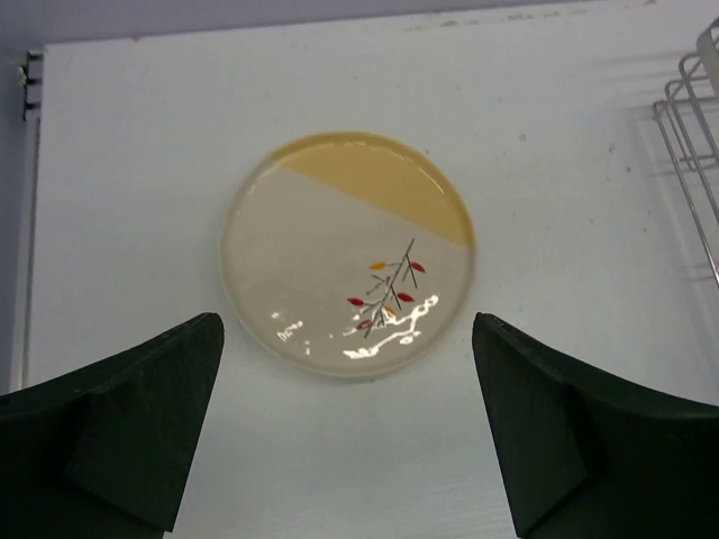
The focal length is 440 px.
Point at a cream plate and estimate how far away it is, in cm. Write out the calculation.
Position in the image: (348, 246)
Endpoints: (260, 166), (434, 340)
Size in the image = √((434 − 260)² + (340 − 166)²) = 246 px
True size ≈ 21.4 cm
Depth = focal length × true size / size in the image = 440 × 21.4 / 246 = 38.3 cm
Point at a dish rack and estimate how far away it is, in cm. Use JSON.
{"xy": [690, 101], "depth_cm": 44.4}
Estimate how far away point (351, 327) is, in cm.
36.4
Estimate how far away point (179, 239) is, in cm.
39.1
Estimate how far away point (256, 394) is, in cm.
36.1
